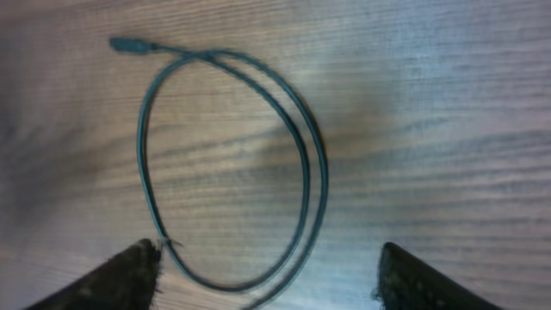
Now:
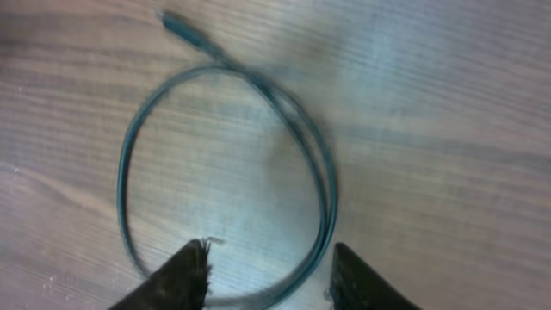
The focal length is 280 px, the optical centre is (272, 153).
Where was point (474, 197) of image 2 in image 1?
[534, 190]
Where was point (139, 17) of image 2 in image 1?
[171, 121]
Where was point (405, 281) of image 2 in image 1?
[493, 299]
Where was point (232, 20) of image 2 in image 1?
[241, 99]
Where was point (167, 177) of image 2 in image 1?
[226, 245]
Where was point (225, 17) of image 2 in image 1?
[235, 99]
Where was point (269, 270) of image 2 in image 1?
out of view
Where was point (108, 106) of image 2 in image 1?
[166, 196]
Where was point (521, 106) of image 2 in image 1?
[544, 84]
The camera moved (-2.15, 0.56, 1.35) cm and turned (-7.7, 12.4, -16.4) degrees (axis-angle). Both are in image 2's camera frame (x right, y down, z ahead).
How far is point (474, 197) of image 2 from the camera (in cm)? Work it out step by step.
In image 1: (534, 190)
Lens distortion: small
Corrected for the turn = (534, 190) rotated by (7.7, -12.4, 16.4) degrees = (423, 203)
Parallax in x = 423 - 474 = -51 px
Pixels from centre = 423 - 272 = 151 px
Depth = (focal length · move right - pixels from centre · move ahead) / parallax = (280 · (-2.15) - 151 · 1.35) / (-51) = (-602 - 203.85) / (-51) = -805.85 / (-51) = 15.8 cm
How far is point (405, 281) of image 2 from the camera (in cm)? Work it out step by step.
In image 1: (493, 299)
Lens distortion: small
Corrected for the turn = (493, 299) rotated by (7.7, -12.4, 16.4) degrees = (364, 279)
Parallax in x = 364 - 405 = -41 px
Pixels from centre = 364 - 272 = 92 px
Depth = (focal length · move right - pixels from centre · move ahead) / parallax = (280 · (-2.15) - 92 · 1.35) / (-41) = (-602 - 124.2) / (-41) = -726.2 / (-41) = 17.7 cm
